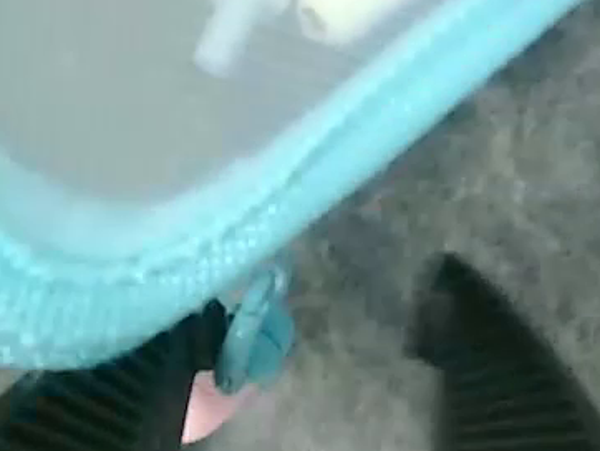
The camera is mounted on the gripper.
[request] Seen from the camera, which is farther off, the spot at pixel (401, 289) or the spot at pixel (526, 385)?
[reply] The spot at pixel (401, 289)
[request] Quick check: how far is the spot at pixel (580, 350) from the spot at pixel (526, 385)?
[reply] 77mm
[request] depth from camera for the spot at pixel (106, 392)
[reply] 99mm
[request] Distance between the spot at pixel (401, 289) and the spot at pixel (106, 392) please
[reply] 81mm
